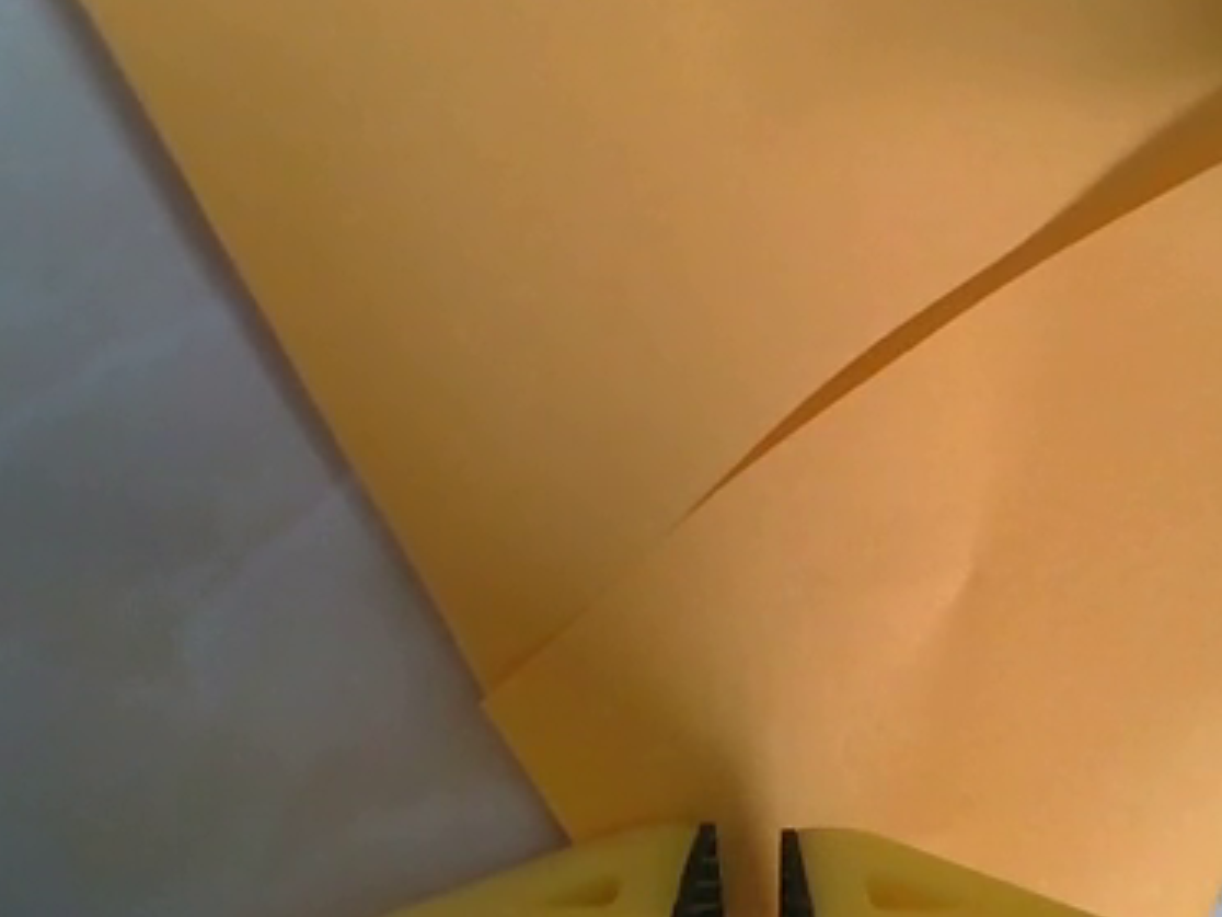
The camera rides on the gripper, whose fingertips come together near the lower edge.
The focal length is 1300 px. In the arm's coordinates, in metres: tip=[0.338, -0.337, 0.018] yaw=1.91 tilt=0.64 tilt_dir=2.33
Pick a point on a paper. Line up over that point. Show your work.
Paper: pixel (612, 8)
Spot straight below the gripper: (736, 880)
Gap right in the picture ≈ -0.011 m
Gap up in the picture ≈ 0.060 m
Picture right, in the arm's axes = (cos(yaw), sin(yaw)) = (cos(1.91), sin(1.91)) = (-0.333, 0.943)
Picture up, in the arm's axes = (-sin(yaw), cos(yaw)) = (-0.943, -0.333)
Move = gap right · picture right + gap up · picture up = -0.011 · (-0.333, 0.943) + 0.060 · (-0.943, -0.333) = (-0.053, -0.030) m
New position = tip + move = (0.338, -0.337) + (-0.053, -0.030) = (0.285, -0.367) m
Length of the move = √((-0.053)² + (-0.030)²) = 0.061 m
Lined up already (within 0.02 m)? 0.061 ≥ 0.02, so no
